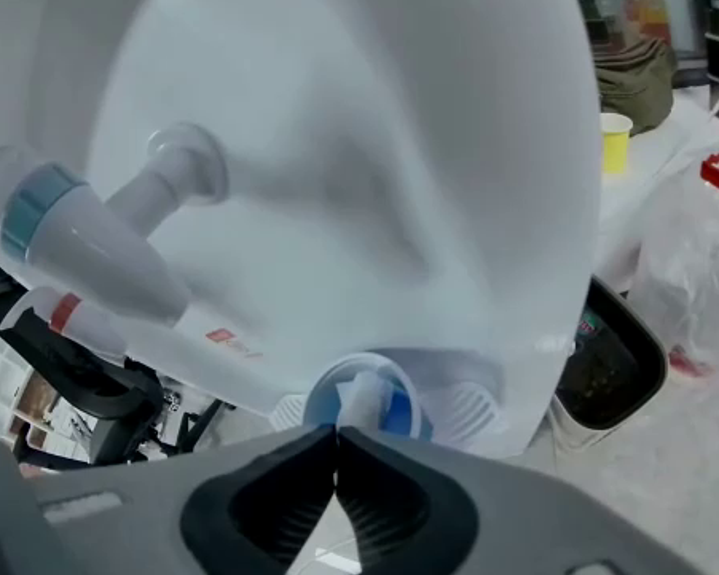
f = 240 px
Input: 22 centimetres: is the surface at (434,311) farther than that from the camera?
Output: no
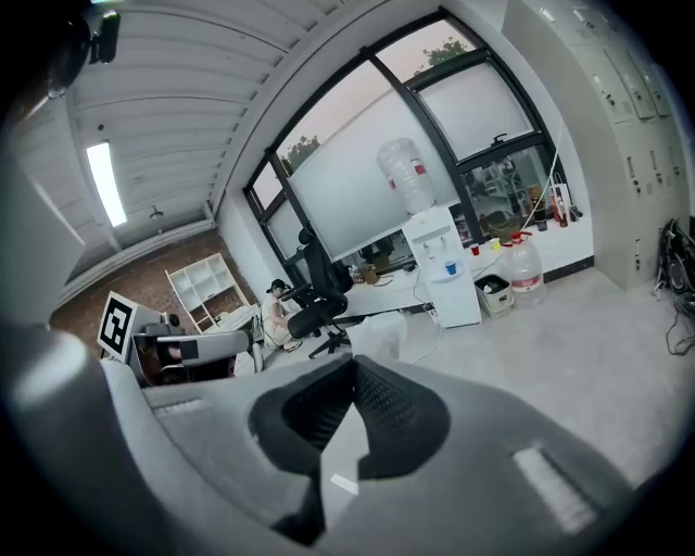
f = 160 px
Input: 190 centimetres: is the surface at (270,280) farther than that from the camera?
Output: yes
